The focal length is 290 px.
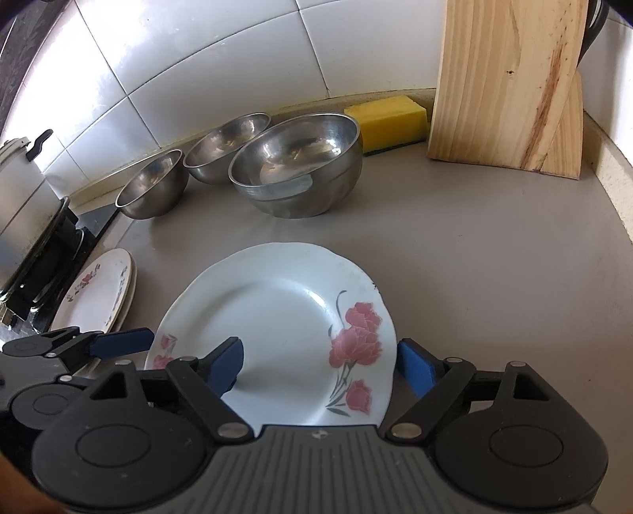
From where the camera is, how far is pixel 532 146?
182 millimetres

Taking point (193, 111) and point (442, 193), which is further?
point (193, 111)

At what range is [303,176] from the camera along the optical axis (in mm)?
187

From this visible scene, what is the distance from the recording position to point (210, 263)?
25.2cm

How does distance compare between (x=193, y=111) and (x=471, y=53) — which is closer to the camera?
(x=471, y=53)

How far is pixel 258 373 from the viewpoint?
0.167 meters

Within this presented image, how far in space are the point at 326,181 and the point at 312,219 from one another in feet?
0.172

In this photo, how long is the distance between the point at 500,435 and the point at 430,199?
20.0 cm

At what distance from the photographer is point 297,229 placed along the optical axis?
24.1 centimetres

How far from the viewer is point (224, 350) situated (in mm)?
114

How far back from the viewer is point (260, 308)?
19.4 centimetres

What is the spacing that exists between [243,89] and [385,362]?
1.198 ft

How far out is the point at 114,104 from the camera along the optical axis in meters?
0.361

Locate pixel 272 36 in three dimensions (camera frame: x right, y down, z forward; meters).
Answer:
(-0.051, -0.275, 0.255)

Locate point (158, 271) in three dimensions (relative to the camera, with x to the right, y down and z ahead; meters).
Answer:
(-0.165, -0.004, 0.276)

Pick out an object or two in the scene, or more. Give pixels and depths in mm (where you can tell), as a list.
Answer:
- pot [28,237]
- yellow sponge [386,121]: 247 mm

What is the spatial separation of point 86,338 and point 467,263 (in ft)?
0.847

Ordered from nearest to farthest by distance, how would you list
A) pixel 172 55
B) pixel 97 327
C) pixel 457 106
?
1. pixel 457 106
2. pixel 97 327
3. pixel 172 55
